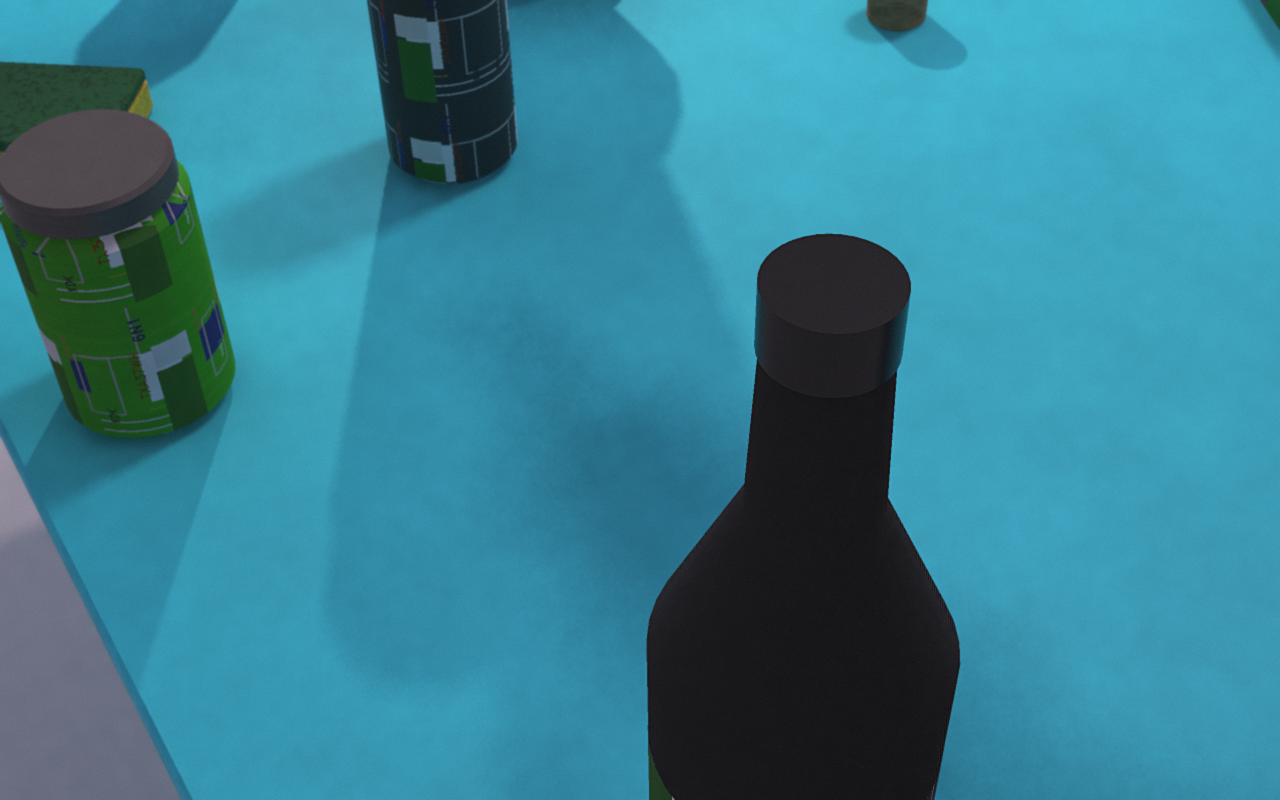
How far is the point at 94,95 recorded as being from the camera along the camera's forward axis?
2.833 ft

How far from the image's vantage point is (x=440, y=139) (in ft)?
2.689

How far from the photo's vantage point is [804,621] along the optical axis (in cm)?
36.8

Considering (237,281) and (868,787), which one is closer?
(868,787)

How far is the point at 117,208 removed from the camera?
639 millimetres

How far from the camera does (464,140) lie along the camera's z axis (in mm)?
822

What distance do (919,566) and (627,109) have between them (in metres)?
0.542

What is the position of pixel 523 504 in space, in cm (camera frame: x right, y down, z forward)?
(-4.8, 4.3, 69.2)

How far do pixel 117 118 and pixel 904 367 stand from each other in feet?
1.143

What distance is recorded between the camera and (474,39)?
30.99 inches

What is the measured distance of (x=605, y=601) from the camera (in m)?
0.655

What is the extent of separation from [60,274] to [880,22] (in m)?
0.486

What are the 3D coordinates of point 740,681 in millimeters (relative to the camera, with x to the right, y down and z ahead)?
(23, 63, 379)

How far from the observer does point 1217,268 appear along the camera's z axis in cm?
79.1

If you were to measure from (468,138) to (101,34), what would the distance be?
266mm

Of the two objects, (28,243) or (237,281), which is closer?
(28,243)

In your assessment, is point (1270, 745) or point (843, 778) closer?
point (843, 778)
